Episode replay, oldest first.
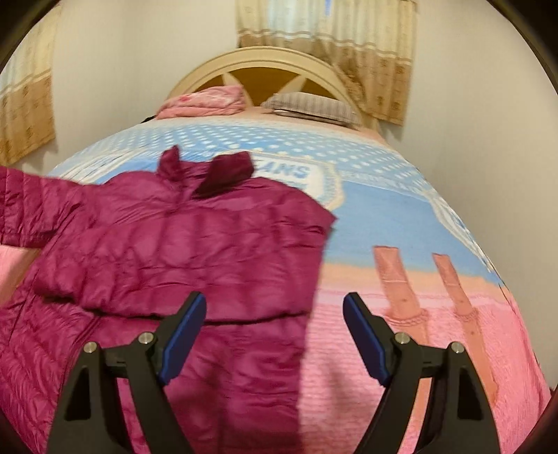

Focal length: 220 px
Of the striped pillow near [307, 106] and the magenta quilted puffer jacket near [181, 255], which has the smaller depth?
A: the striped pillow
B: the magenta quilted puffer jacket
B
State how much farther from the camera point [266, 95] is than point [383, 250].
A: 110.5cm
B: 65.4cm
A
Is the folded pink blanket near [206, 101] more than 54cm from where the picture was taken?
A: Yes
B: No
A
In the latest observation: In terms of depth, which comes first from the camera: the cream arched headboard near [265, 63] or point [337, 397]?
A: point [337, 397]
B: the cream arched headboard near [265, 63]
A
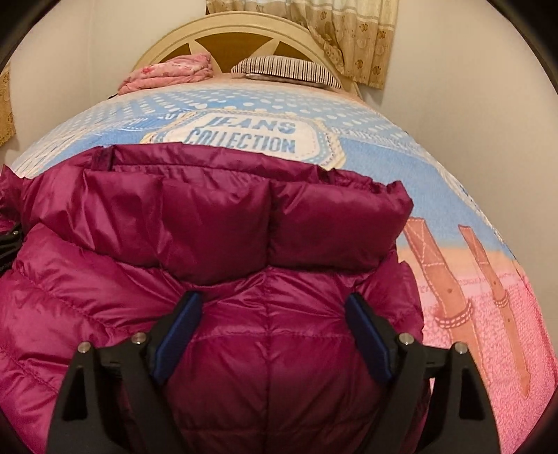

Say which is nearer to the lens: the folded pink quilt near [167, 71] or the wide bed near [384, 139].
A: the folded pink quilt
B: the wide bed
B
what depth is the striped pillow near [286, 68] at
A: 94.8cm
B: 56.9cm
A
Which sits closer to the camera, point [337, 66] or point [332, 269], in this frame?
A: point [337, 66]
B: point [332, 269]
B
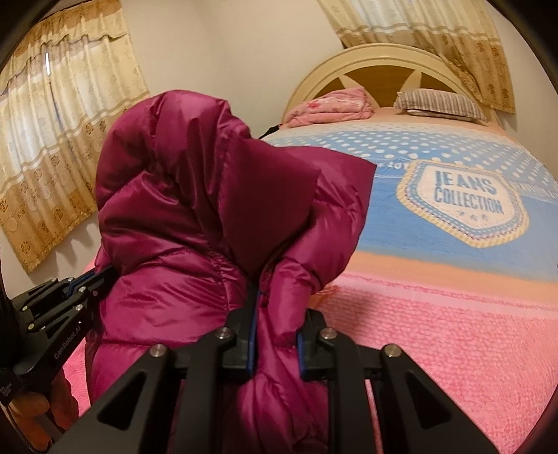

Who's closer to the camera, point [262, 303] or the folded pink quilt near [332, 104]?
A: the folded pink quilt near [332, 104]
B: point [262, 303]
B
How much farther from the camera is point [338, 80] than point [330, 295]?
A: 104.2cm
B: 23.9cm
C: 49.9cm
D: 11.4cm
A
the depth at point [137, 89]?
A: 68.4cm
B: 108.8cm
B
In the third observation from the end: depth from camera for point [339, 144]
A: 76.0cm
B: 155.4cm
A
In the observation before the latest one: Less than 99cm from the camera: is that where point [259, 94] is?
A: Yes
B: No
A
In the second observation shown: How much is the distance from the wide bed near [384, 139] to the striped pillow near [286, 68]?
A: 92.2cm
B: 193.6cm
A
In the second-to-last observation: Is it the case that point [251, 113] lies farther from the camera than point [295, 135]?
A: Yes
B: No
A
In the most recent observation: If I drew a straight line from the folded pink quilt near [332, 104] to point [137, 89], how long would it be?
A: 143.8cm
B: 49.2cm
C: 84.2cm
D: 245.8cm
A
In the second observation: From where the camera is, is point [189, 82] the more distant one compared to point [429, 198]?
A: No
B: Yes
B
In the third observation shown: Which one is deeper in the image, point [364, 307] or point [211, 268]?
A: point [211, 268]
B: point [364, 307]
B
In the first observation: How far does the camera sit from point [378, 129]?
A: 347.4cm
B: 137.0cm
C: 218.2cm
B
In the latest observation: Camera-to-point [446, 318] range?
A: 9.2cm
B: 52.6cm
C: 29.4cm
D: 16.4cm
D
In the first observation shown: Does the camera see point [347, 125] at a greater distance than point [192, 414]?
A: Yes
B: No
A
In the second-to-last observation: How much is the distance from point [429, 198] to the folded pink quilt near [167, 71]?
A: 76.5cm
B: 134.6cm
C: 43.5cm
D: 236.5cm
B
